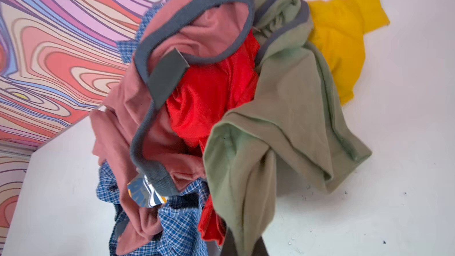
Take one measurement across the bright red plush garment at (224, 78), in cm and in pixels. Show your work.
Real size ≈ 13.2 cm
Edges: (174, 132), (258, 43)
Size in the image = √((258 − 174)² + (132 − 43)²) = 122 px
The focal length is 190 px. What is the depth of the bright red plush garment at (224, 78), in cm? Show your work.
Depth = focal length × real size ÷ size in the image = 190 × 13.2 ÷ 122 = 20.6 cm
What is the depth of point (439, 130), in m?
0.207
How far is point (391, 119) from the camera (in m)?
0.230
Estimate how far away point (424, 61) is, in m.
0.236
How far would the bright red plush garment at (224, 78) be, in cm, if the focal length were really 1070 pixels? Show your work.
Depth = focal length × real size ÷ size in the image = 1070 × 13.2 ÷ 122 = 115.8 cm
